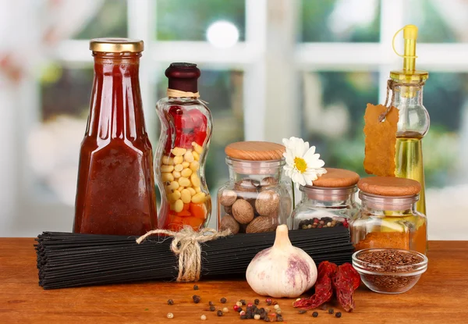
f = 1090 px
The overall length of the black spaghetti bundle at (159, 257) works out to 25.8 cm.
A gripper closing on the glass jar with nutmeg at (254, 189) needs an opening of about 6.1 cm.
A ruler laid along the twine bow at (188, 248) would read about 7.7 cm.
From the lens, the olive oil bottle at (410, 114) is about 95.9 cm away.
